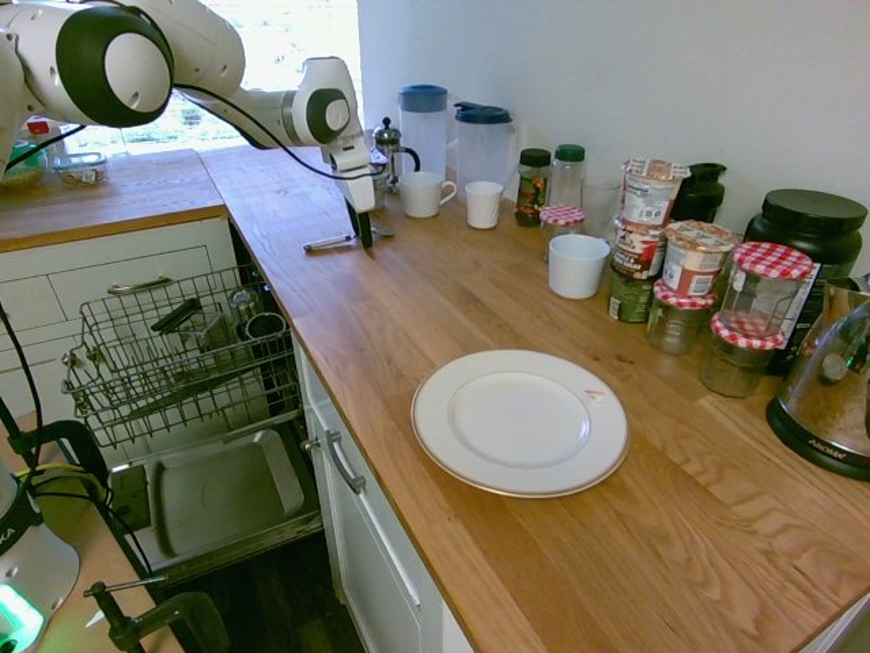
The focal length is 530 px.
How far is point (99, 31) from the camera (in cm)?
47.0
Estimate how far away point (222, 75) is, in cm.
65.6
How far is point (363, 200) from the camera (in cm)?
96.2
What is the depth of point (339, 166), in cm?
93.1
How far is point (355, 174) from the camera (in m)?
0.944
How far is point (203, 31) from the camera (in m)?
0.608
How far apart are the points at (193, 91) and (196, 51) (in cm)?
6.3
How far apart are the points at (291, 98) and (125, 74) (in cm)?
38.9
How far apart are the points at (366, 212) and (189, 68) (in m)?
0.433
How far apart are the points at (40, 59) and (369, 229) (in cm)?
60.7
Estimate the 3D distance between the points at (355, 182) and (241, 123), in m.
0.206
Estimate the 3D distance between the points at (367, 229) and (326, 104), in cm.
25.6
